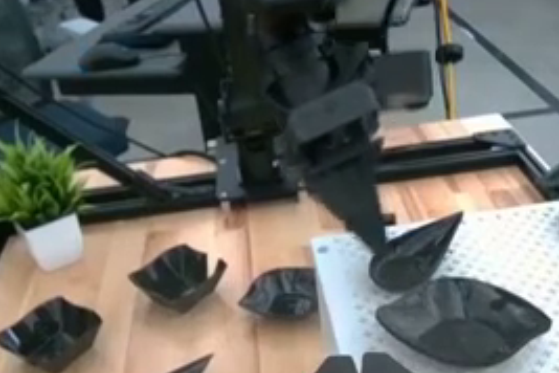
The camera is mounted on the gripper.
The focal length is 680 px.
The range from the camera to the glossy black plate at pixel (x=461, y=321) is 44 cm.
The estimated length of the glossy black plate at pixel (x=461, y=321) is 9 cm.
